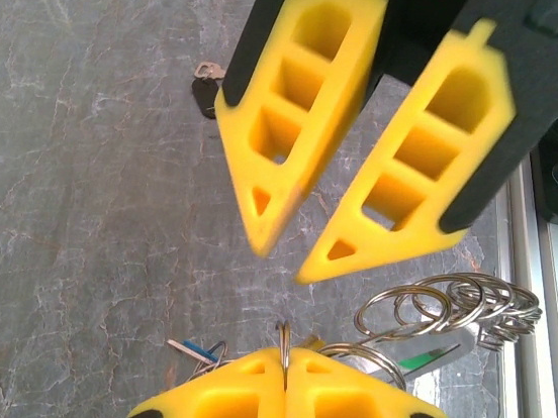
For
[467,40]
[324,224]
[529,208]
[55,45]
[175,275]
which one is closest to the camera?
[467,40]

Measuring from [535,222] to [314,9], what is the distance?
0.979ft

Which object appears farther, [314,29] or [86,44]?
[86,44]

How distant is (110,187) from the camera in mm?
288

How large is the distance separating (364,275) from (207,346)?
11.2 centimetres

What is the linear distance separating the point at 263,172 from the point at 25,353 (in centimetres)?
21.3

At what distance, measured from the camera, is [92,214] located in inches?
10.81

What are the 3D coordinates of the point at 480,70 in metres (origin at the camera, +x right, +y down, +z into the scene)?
(0.039, -0.027, 0.076)

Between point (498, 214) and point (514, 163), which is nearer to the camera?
point (514, 163)

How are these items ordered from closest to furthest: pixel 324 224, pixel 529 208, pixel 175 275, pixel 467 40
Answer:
pixel 467 40 < pixel 175 275 < pixel 324 224 < pixel 529 208

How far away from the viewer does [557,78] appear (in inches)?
2.88

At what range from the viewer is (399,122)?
81 millimetres

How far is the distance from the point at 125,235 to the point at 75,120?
119mm

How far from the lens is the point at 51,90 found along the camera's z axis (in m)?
0.335

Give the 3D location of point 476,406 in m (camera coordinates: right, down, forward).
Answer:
(0.116, 0.116, 0.228)

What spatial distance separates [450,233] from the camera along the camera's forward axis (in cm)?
8.2

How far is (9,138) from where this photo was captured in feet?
0.998

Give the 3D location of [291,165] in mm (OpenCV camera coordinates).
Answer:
(3, -10, 88)

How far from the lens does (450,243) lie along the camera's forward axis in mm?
83

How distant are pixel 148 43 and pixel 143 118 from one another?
0.098 meters

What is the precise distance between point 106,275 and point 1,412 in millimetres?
88

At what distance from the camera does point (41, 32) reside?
1.228 ft

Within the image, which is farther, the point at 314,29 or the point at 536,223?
the point at 536,223
